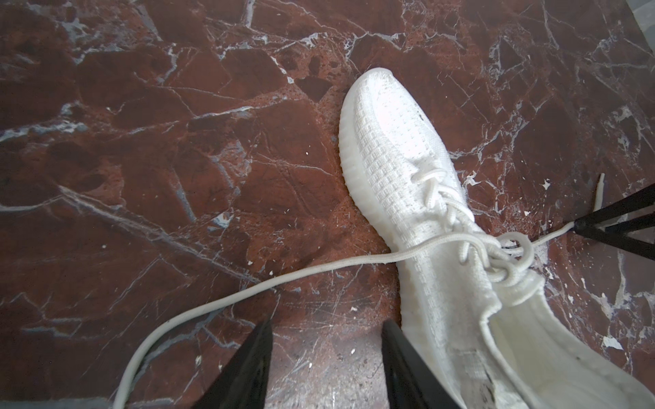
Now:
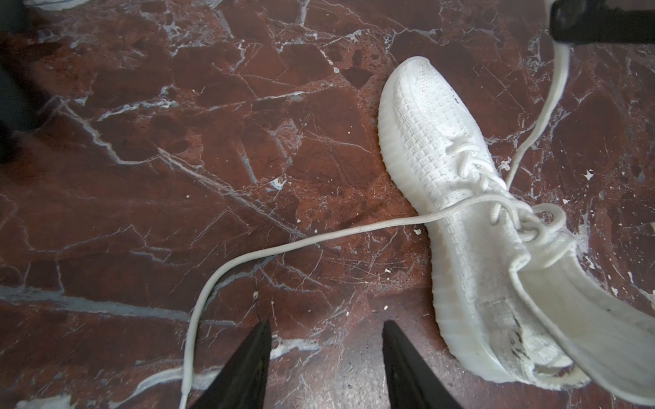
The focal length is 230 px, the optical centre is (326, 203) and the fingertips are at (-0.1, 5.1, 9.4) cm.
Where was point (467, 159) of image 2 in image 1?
[434, 188]
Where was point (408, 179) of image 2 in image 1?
[373, 207]
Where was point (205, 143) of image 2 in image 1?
[127, 176]
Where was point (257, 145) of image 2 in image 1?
[195, 174]
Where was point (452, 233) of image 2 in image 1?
[419, 271]
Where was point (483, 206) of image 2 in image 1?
[451, 244]
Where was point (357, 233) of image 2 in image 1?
[319, 272]
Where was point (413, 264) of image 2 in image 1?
[381, 298]
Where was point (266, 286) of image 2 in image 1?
[212, 348]
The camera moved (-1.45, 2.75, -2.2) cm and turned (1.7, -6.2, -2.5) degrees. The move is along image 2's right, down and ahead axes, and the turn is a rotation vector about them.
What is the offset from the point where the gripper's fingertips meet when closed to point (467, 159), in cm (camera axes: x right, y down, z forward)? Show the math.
Match in image 1: (434, 188)
Lens distortion: small
With the camera's turn undone = (434, 188) rotated by (-1.7, 6.2, 2.5) degrees = (466, 200)
Disparity in y = 200 − 159 = 41 px
Pixels from centre = 200 − 203 = -3 px
Depth = (focal length × move down − pixels from centre × move ahead) / disparity = (230 × 2.75 − (-3) × (-2.2)) / 41 = (632.5 − 6.6) / 41 = 625.9 / 41 = 15.3 cm
Right of the camera ≈ 9.5 cm
Down from the camera ≈ -2.7 cm
From the fingertips = (right, down, depth) − fingertips = (9.5, -2.7, 15.3) − (-0.1, 5.1, 9.4) = (9.6, -7.8, 5.9) cm
Would closing now pinch that exact spot? no
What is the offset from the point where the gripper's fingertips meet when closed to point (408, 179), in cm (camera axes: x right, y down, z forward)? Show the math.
Match in image 1: (373, 207)
Lens distortion: small
With the camera's turn undone = (373, 207) rotated by (-1.7, 6.2, 2.5) degrees = (399, 217)
Disparity in y = 217 − 179 = 38 px
Pixels from centre = 217 − 203 = 14 px
Depth = (focal length × move down − pixels from centre × move ahead) / disparity = (230 × 2.75 − 14 × (-2.2)) / 38 = (632.5 − (-30.8)) / 38 = 663.3 / 38 = 17.5 cm
Right of the camera ≈ 6.3 cm
Down from the camera ≈ -1.7 cm
From the fingertips = (right, down, depth) − fingertips = (6.3, -1.7, 17.5) − (-0.1, 5.1, 9.4) = (6.4, -6.8, 8.1) cm
Would closing now pinch that exact spot? no
